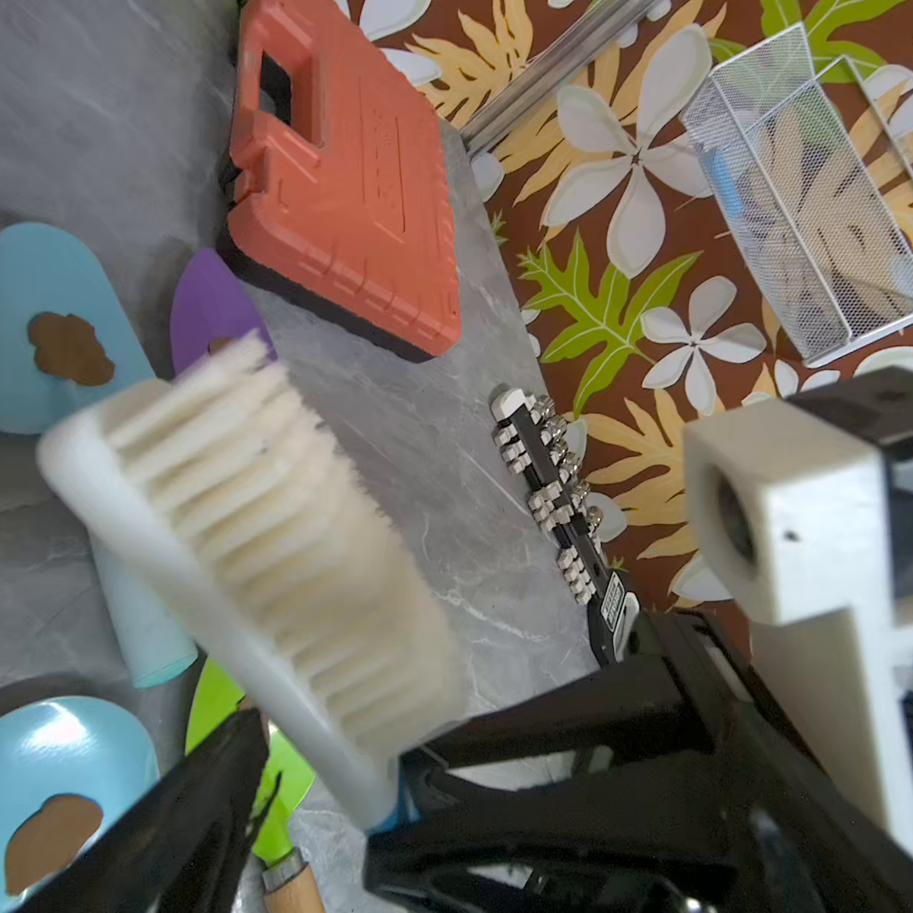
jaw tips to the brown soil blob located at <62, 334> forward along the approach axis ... 0.18 meters
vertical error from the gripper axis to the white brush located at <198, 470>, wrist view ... up 0.05 meters
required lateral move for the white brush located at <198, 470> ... left
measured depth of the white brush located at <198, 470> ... 0.08 meters
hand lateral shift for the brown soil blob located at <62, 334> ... left 0.20 meters
